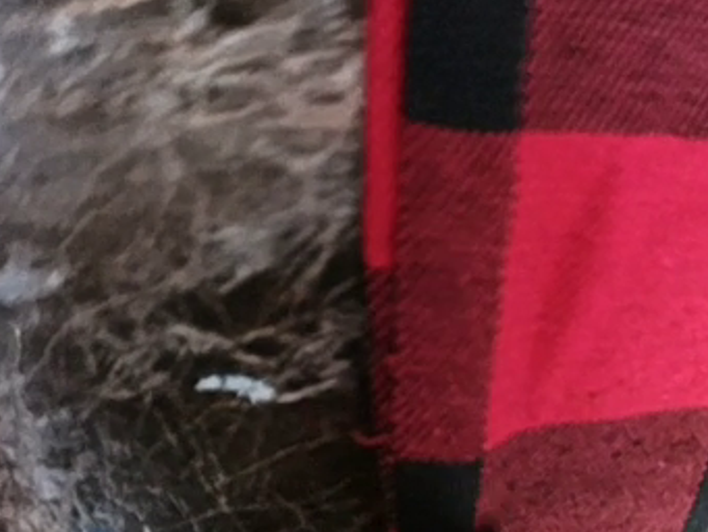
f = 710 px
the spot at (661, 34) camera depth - 61 mm
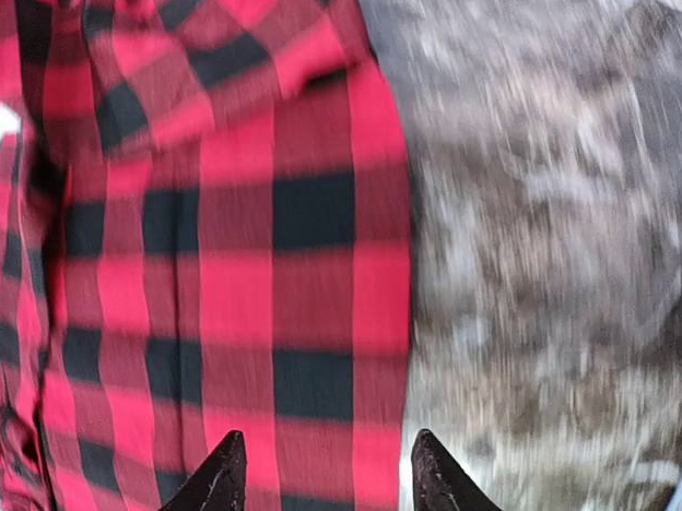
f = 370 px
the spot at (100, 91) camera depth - 197 mm
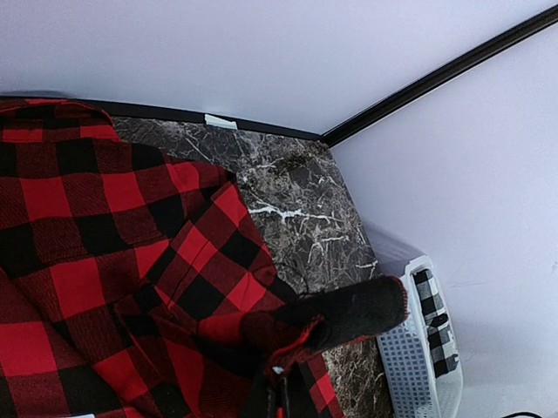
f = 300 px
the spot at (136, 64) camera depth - 273 mm
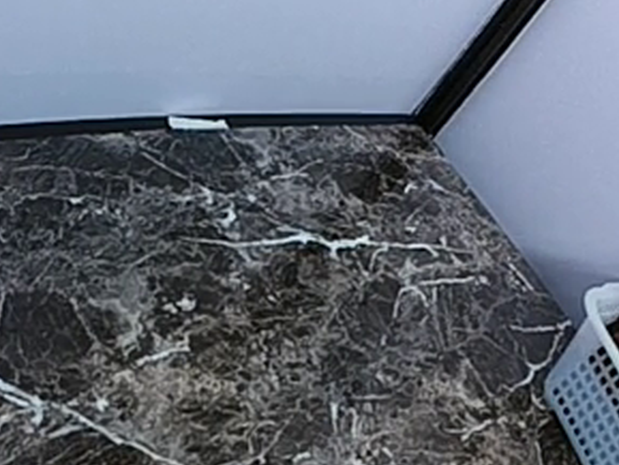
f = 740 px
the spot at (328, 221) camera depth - 653 mm
